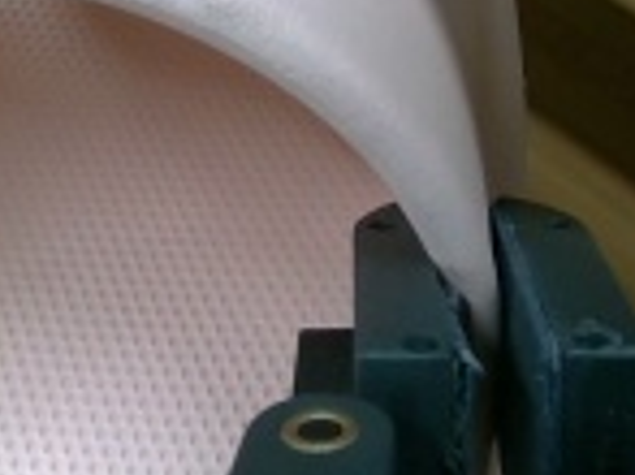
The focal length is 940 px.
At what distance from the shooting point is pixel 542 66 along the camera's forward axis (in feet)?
1.264

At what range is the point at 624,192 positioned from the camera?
1.157 feet

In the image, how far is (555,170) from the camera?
361mm

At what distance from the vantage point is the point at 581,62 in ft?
1.258

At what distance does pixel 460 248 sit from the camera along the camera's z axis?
0.089 metres

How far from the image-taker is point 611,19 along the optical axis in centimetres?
39.2
